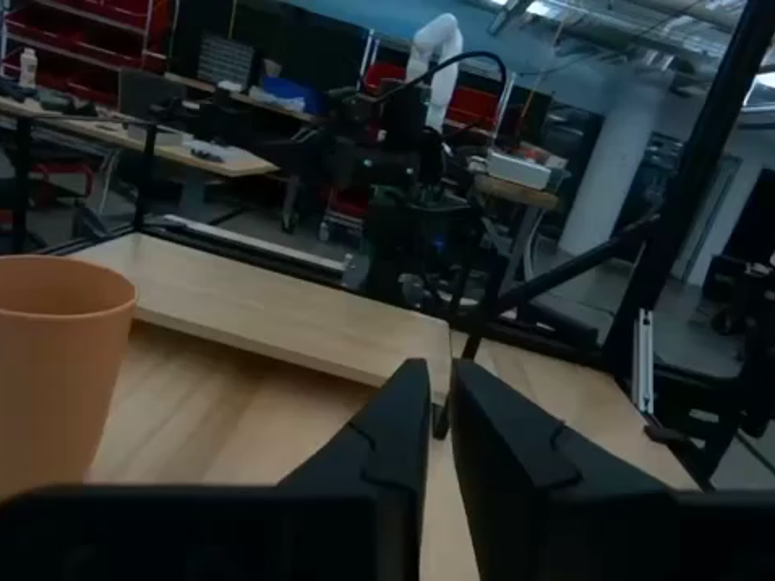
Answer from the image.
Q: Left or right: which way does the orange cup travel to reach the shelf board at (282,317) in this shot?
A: right
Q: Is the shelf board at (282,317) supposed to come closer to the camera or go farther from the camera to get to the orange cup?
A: closer
